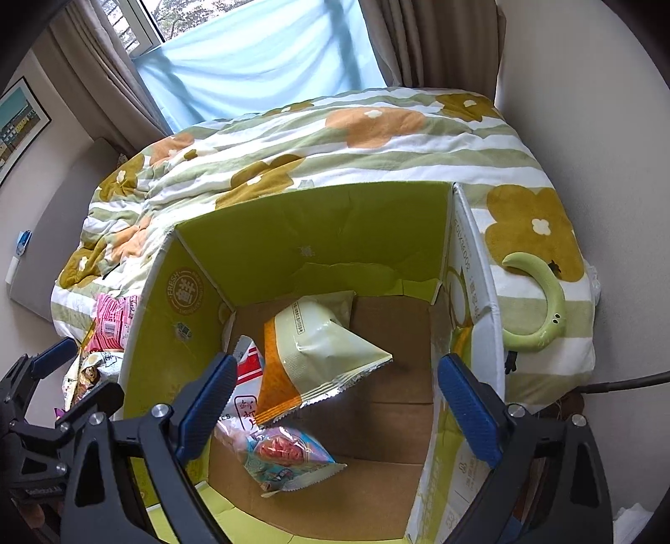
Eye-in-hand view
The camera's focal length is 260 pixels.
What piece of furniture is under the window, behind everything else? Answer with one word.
Bed
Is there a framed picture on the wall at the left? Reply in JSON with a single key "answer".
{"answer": "yes"}
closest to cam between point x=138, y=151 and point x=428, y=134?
Point x=428, y=134.
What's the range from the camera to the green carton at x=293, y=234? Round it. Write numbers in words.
Twenty-one centimetres.
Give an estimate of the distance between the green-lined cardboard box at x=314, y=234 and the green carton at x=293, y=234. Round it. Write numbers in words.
Two centimetres.
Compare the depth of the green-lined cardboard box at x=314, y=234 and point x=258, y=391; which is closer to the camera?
Point x=258, y=391.
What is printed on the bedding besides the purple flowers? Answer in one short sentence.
The flowers aren't purple but mustard and orange, and they are printed over green and white stripes.
